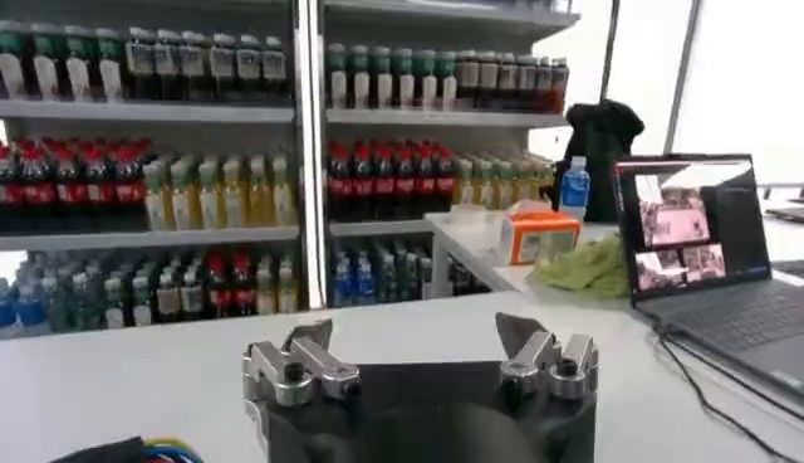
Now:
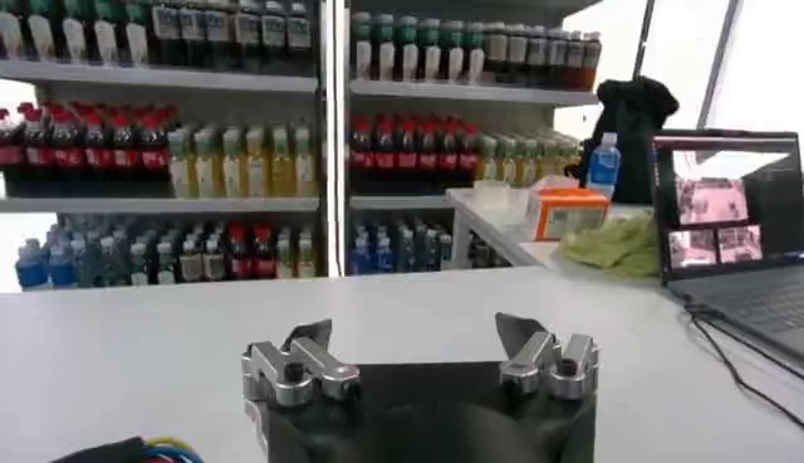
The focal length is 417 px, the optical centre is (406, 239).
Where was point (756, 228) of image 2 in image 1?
[718, 247]
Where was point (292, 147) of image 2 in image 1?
[269, 177]
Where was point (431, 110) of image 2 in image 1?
[407, 135]
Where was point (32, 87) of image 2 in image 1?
[3, 124]
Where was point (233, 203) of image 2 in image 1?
[210, 234]
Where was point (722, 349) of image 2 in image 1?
[688, 369]
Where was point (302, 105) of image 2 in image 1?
[279, 134]
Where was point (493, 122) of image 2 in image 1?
[468, 145]
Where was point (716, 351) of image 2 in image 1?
[682, 371]
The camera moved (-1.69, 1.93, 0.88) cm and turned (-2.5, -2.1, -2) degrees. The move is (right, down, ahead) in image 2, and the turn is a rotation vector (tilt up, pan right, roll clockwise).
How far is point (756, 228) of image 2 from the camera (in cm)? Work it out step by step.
In image 1: (718, 247)
Lens distortion: small
Without the rotation = (718, 247) rotated by (2.5, 2.1, 2) degrees = (742, 240)
Disparity in x = 742 − 756 = -14 px
Pixels from centre = 742 − 406 = 336 px
Depth = (focal length × move right − pixels from centre × move ahead) / disparity = (417 × (-1.69) − 336 × 0.88) / (-14) = (-704.73 − 295.68) / (-14) = -1000.41 / (-14) = 71.5 cm
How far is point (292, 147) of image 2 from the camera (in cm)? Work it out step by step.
In image 1: (269, 177)
Lens distortion: small
Without the rotation = (269, 177) rotated by (2.5, 2.1, 2) degrees = (287, 155)
Disparity in y = 155 − 147 = 8 px, too small to triangulate
Estimated depth ≈ 130.6 cm
